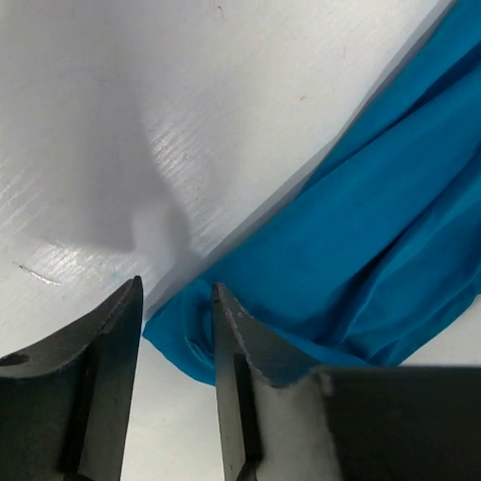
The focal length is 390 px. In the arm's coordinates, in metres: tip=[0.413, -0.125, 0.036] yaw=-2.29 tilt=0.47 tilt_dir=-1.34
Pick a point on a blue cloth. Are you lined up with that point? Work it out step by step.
Blue cloth: at (397, 232)
Spot straight below the gripper: (162, 257)
Gap right in the image: about 0.113 m
Gap up in the image: about 0.002 m
Image right, in the arm's axes = (cos(yaw), sin(yaw)) = (cos(-2.29), sin(-2.29)) = (-0.659, -0.752)
Image up, in the arm's axes = (-sin(yaw), cos(yaw)) = (0.752, -0.659)
Move = gap right * image right + gap up * image up = 0.113 * (-0.659, -0.752) + 0.002 * (0.752, -0.659) = (-0.073, -0.086) m
Target = tip + move = (0.413, -0.125) + (-0.073, -0.086) = (0.340, -0.211) m
Distance to move = sqrt((-0.073)^2 + (-0.086)^2) = 0.113 m
Lined up (within 0.02 m)? 0.113 >= 0.02, so no
